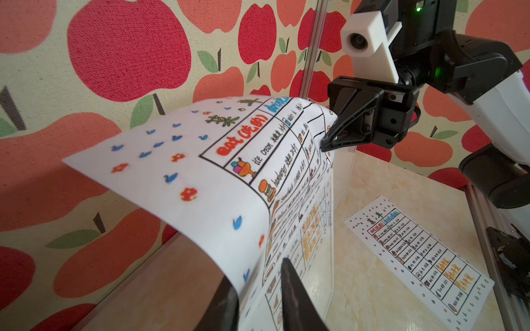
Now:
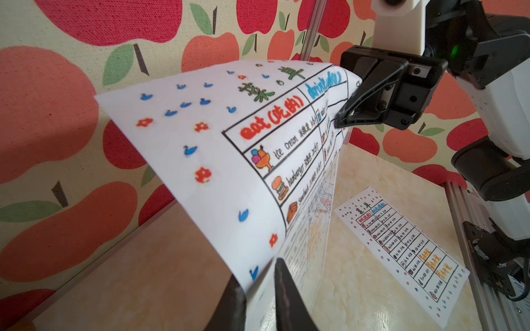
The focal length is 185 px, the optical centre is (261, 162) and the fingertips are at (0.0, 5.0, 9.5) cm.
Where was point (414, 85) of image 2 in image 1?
[392, 109]
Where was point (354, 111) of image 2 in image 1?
[338, 135]
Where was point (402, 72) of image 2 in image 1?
[378, 99]
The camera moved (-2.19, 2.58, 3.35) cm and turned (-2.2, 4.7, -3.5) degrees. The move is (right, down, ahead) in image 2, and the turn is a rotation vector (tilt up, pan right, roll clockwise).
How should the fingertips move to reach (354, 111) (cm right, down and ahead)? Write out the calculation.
Match in image 1: (338, 135)
Lens distortion: small
Corrected for the turn = (338, 135) rotated by (2.2, -4.7, 3.5) degrees = (323, 133)
Disparity in x = 323 − 354 = -31 px
Pixels from centre = 323 − 261 = 62 px
Depth = (focal length × move right − pixels from centre × move ahead) / disparity = (185 × (-2.19) − 62 × 3.35) / (-31) = (-405.15 − 207.7) / (-31) = -612.85 / (-31) = 19.8 cm
Right of the camera ≈ 10.0 cm
Down from the camera ≈ -5.1 cm
Offset = (right, down, depth) − fingertips = (10.0, -5.1, 19.8) − (0.0, 5.0, 9.5) = (10.0, -10.1, 10.3) cm
Between the fingers? no
